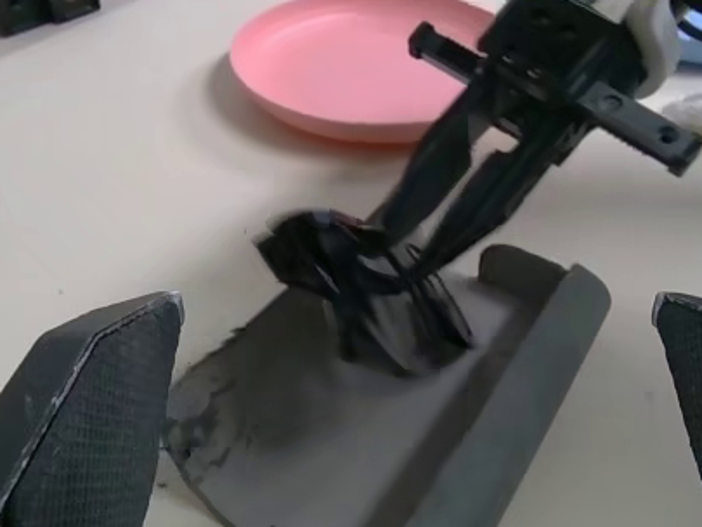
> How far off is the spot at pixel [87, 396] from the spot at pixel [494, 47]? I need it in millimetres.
197 millimetres
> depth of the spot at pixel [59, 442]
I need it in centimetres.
6.6 centimetres
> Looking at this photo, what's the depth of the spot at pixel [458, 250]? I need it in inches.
9.6 inches
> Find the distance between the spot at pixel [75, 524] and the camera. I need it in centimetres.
6.7 centimetres
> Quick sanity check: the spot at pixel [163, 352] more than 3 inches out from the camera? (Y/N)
Y
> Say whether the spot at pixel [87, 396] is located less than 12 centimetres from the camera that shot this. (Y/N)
Y
